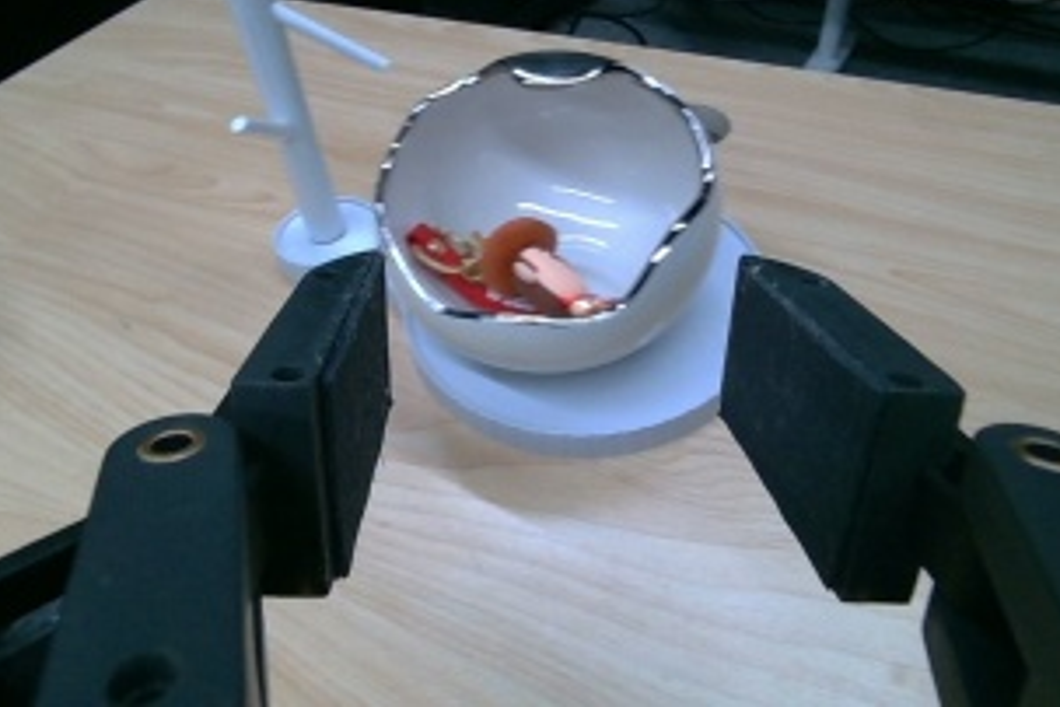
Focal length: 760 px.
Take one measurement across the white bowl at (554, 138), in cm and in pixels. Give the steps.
True size ~ 12.5 cm
Edges: (520, 59), (581, 367)
Size in pixels = sqrt((581 - 520)**2 + (367 - 59)**2) = 314 px
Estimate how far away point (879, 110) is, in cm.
45.3
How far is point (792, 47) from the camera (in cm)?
171.9
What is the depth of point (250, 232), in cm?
44.0
